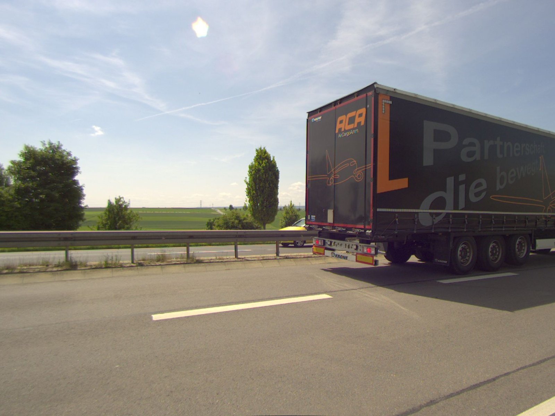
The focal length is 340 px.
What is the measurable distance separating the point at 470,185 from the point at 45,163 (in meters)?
40.0

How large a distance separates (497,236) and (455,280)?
283cm

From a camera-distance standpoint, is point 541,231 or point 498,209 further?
point 541,231

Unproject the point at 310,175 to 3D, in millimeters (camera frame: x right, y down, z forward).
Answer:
(879, -827, 9015)

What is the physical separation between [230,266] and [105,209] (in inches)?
1333

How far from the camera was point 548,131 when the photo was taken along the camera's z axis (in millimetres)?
10132

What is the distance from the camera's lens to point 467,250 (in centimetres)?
852

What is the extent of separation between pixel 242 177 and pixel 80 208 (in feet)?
63.5

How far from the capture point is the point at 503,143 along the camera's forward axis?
29.8ft

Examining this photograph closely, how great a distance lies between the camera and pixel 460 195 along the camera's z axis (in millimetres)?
8092

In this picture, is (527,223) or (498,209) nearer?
(498,209)

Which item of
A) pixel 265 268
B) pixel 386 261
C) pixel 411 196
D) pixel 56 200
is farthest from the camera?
pixel 56 200

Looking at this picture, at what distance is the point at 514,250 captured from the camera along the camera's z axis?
31.5ft

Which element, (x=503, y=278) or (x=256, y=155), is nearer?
(x=503, y=278)

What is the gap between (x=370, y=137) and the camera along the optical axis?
6.78 m

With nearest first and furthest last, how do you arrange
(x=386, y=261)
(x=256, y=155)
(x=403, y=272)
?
(x=403, y=272) → (x=386, y=261) → (x=256, y=155)

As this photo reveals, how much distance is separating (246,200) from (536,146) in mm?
21823

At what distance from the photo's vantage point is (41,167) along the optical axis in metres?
34.0

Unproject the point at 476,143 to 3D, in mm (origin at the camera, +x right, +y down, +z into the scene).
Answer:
(5019, -1565, 8425)

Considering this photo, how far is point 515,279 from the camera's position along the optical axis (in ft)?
24.8

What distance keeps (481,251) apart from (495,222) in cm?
98

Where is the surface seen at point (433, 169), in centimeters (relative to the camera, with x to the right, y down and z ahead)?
(357, -85, 767)

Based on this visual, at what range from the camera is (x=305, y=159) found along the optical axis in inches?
338
